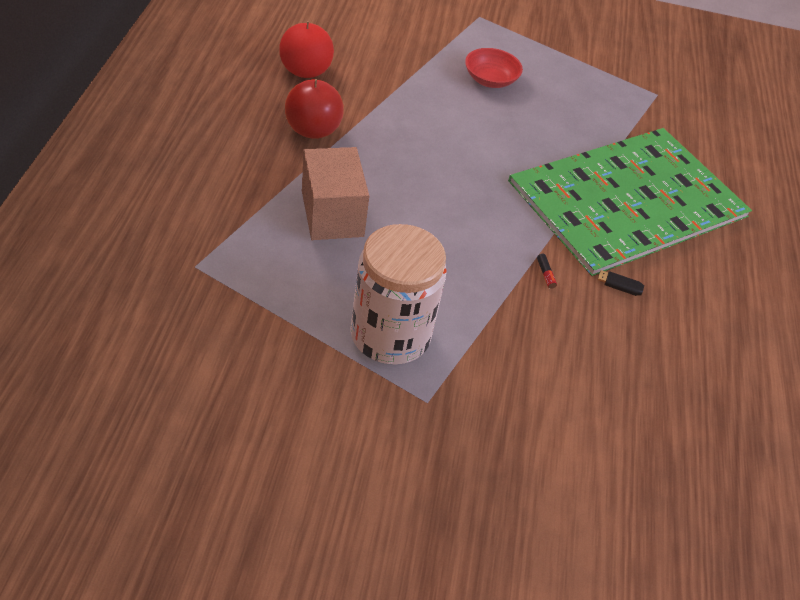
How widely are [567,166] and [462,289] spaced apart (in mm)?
251

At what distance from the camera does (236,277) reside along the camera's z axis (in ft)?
3.033

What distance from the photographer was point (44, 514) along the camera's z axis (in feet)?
2.405

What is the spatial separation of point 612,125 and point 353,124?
34.8 centimetres

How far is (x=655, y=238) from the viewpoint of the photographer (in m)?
1.024

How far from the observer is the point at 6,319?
85.6cm

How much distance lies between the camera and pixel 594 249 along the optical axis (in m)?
1.000

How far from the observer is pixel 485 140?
112.1cm

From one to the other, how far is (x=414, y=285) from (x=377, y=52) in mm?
548

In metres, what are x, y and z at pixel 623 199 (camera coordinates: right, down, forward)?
(0.270, -0.121, 1.062)

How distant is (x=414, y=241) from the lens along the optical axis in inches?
32.12

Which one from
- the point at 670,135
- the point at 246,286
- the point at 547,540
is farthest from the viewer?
the point at 670,135

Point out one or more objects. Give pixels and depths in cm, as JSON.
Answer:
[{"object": "bowl", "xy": [493, 67], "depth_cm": 122.0}, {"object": "box", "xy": [334, 193], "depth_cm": 93.2}]

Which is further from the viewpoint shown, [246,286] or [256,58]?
[256,58]

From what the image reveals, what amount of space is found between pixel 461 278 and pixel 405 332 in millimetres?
155

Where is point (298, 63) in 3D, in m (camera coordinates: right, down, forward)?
(-0.129, -0.302, 1.122)

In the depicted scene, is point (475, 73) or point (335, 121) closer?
point (335, 121)

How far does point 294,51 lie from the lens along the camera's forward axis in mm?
1116
